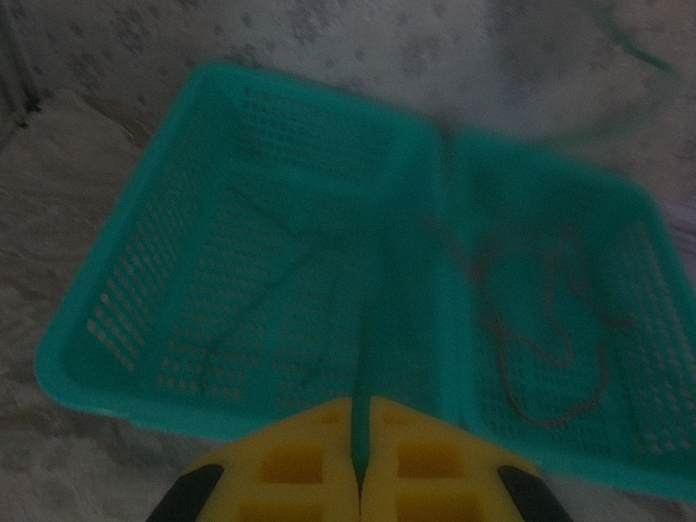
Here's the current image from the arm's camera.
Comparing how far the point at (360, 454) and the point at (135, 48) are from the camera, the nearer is the point at (360, 454).
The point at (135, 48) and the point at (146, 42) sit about 1.6 centimetres from each other.
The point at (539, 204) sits 53.0 centimetres from the camera.
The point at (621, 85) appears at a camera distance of 43.9 centimetres.
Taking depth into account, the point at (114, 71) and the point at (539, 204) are 52.5 centimetres apart.
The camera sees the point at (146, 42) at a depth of 44.5 centimetres.
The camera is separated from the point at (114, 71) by 47.5 centimetres.
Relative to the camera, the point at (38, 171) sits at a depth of 42.7 centimetres.
